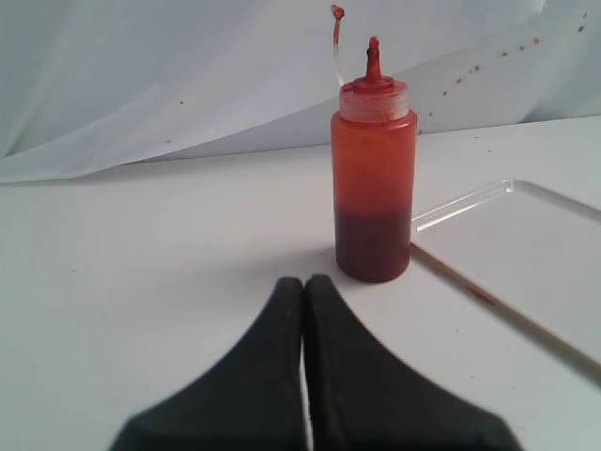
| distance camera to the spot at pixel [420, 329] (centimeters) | 37 |
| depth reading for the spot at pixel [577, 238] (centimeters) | 46 |
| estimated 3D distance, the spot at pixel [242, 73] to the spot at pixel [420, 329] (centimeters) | 39 |
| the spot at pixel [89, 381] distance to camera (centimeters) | 34 |
